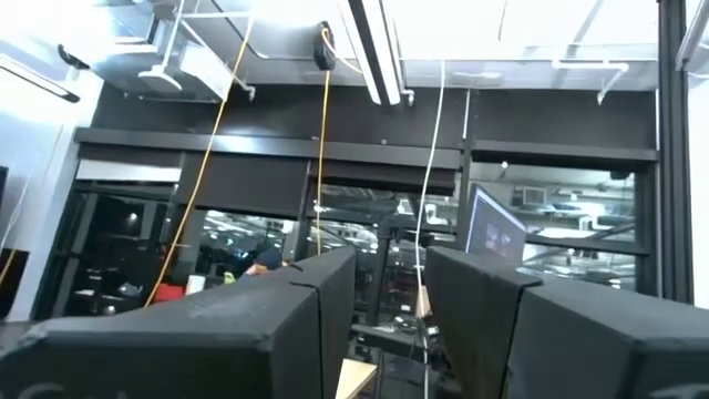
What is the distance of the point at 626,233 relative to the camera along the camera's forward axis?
3002mm

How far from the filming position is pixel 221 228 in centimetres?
327.2

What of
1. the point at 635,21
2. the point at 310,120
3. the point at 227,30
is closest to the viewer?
the point at 635,21

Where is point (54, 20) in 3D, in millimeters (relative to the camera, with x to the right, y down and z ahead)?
(-2646, -1595, 3106)

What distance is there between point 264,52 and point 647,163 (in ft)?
11.294

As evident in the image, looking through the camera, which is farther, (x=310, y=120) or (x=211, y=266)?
(x=310, y=120)

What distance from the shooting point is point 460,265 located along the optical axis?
0.085m

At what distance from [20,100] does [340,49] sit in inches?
128.25

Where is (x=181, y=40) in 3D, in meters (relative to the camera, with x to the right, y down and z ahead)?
(-1.581, -1.457, 3.186)

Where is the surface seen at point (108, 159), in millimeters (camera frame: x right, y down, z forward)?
(-2672, -472, 3803)

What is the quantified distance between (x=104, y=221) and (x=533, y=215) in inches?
163.05

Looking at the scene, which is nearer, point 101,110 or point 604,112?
point 604,112

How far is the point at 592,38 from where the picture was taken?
2673mm

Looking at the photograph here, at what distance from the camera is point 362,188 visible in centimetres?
333.5

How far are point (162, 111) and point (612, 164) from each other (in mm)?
4439

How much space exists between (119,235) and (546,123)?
4.194m

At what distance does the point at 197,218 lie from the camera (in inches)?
131.63

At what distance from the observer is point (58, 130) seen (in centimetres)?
379.2

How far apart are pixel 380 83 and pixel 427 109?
783 millimetres

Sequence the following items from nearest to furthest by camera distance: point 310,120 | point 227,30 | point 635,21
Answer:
point 635,21 → point 227,30 → point 310,120

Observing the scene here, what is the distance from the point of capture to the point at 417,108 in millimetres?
3442

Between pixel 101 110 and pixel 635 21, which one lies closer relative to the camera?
pixel 635 21

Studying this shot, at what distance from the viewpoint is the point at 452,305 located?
8.9cm
